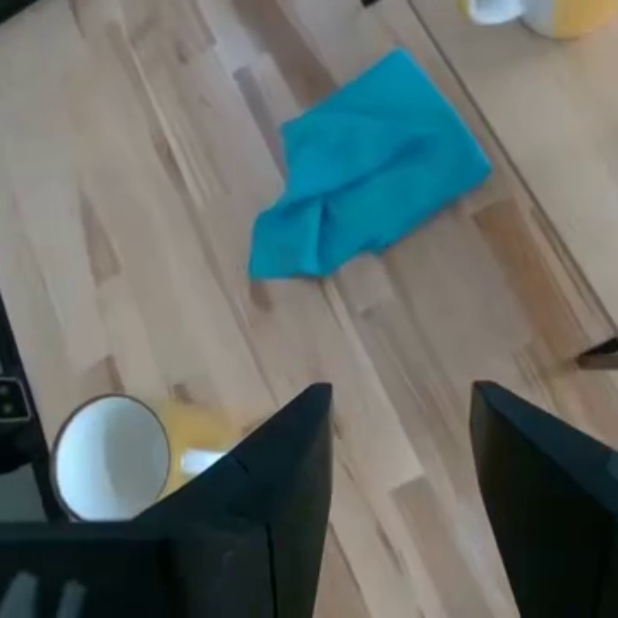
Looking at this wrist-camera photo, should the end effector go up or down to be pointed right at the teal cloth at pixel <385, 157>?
up

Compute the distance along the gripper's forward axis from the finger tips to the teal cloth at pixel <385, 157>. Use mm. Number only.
409

